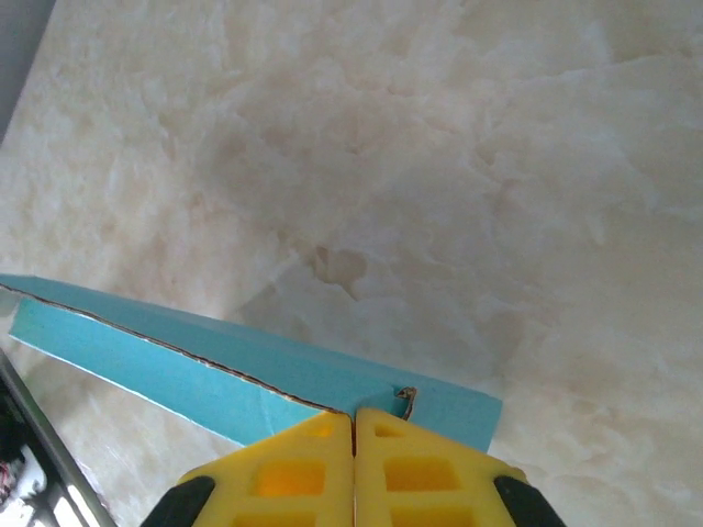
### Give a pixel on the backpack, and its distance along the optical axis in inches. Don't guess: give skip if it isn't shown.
skip

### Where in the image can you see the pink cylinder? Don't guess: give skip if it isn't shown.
skip

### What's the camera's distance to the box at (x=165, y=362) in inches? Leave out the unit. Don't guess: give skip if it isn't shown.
5.3

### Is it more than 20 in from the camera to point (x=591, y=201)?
nope

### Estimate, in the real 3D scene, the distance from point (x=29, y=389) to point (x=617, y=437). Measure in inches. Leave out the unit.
20.2

